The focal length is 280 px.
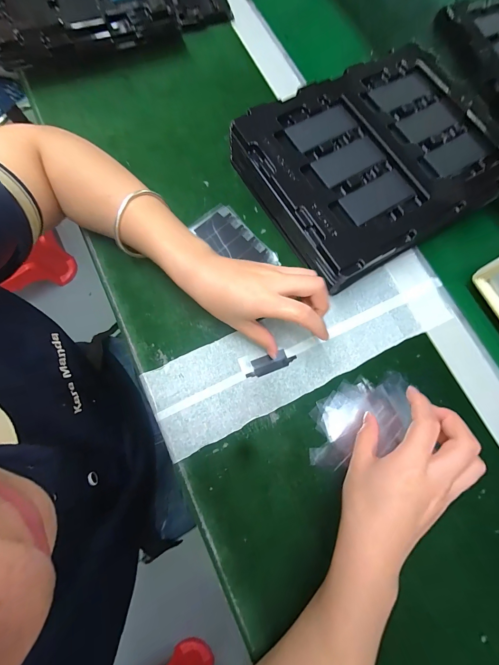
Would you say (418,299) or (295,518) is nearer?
(295,518)

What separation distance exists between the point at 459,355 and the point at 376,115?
286mm

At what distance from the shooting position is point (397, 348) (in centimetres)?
30.1

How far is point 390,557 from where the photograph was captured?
200 mm

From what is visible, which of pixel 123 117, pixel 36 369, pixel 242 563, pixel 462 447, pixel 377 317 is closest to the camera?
pixel 462 447

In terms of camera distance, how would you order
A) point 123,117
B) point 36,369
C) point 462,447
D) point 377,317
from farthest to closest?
point 123,117, point 377,317, point 36,369, point 462,447

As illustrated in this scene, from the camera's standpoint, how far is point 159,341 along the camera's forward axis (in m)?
0.30

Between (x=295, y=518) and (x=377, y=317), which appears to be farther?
(x=377, y=317)

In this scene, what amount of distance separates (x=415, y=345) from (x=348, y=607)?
236 millimetres

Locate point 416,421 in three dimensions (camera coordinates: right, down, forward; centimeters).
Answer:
(13.0, 6.9, 21.4)

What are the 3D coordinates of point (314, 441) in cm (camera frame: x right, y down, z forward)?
(6.6, 10.9, 28.1)

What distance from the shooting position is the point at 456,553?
10.62 inches

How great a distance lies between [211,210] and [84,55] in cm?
25.9

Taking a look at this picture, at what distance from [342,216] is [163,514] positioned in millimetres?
473

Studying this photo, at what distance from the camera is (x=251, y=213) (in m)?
0.34

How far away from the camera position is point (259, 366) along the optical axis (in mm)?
297

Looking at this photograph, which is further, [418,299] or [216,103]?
[216,103]

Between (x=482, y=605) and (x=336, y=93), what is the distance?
0.54m

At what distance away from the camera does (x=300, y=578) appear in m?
0.25

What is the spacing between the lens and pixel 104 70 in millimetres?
367

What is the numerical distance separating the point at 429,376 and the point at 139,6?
0.56 meters

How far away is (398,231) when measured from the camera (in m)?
0.27

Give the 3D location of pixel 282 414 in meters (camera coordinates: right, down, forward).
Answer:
(0.035, 0.083, 0.287)
